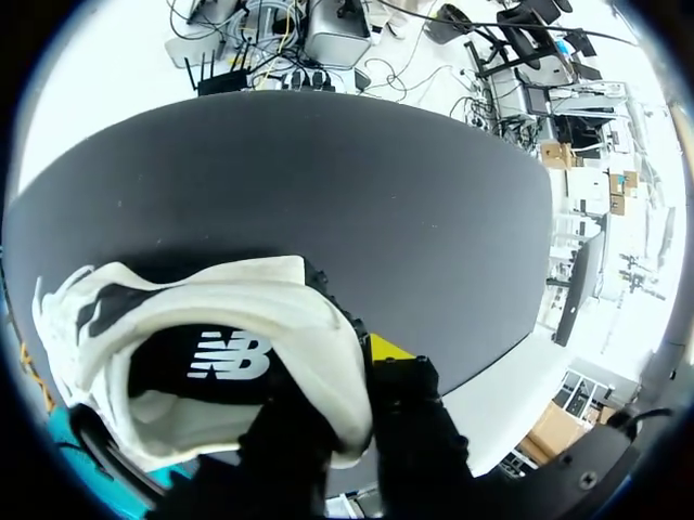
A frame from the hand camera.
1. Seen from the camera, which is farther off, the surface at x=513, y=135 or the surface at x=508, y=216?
the surface at x=513, y=135
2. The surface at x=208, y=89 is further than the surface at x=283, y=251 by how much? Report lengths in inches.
14.9 inches
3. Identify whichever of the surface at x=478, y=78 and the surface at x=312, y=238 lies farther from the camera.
the surface at x=478, y=78
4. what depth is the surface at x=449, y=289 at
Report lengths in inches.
10.1 inches
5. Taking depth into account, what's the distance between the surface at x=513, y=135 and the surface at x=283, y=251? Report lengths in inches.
72.3 inches
